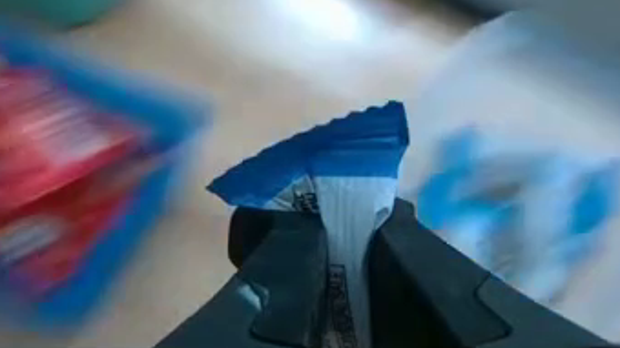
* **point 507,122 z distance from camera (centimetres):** 33
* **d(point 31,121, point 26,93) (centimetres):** 2
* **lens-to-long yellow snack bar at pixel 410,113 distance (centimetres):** long yellow snack bar not found
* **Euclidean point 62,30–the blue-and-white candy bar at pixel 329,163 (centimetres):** 35
